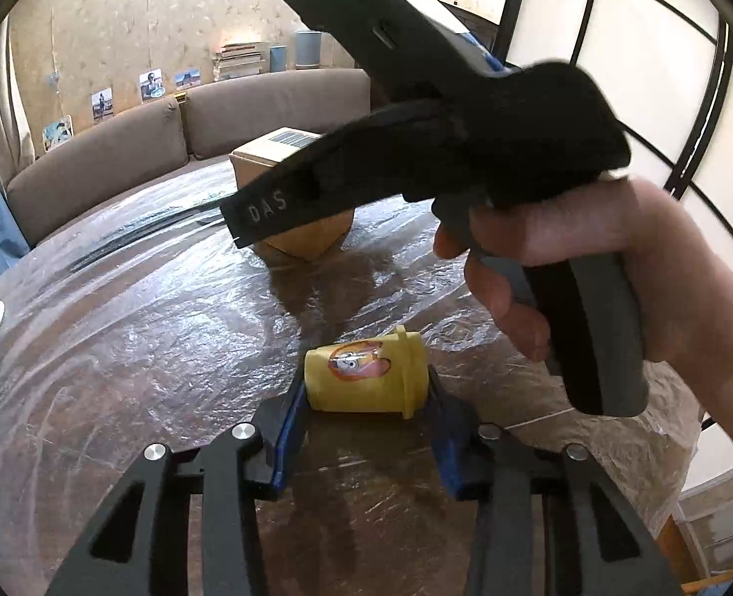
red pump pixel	not found
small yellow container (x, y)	x=363, y=375
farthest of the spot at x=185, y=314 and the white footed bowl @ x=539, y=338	no white footed bowl in view
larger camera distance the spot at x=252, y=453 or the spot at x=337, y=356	the spot at x=337, y=356
